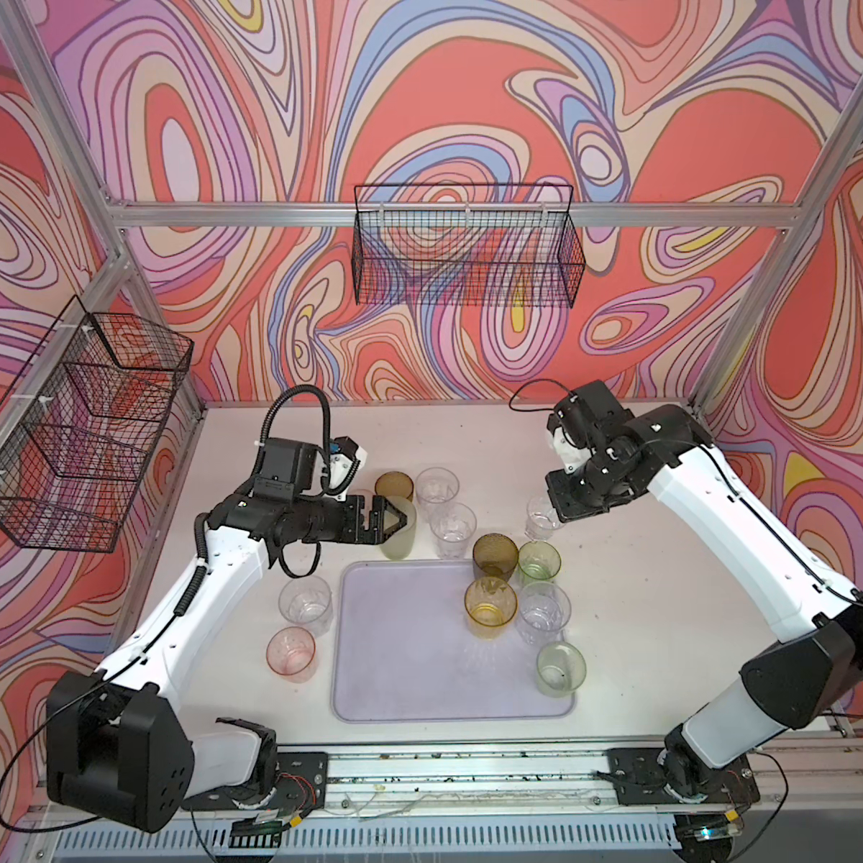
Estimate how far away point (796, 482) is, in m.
0.932
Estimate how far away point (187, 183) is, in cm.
88.4
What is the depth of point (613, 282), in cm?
103.7
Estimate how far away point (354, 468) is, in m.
0.684
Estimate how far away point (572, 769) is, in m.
0.767
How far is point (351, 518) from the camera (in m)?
0.704
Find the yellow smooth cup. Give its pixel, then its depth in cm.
(490, 603), 91.6 cm
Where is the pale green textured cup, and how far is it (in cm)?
(561, 666), 84.7 cm
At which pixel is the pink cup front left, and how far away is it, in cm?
(291, 652), 86.0 cm
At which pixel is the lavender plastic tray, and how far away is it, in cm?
(406, 648), 87.0 cm
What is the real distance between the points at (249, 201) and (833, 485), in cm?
108.6
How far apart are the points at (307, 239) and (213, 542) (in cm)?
65.0
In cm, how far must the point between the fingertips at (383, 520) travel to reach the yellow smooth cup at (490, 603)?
26.2
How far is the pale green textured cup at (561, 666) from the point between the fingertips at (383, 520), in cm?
37.3
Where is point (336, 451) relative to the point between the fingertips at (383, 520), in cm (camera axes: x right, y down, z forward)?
-6.1, -10.4, -6.8
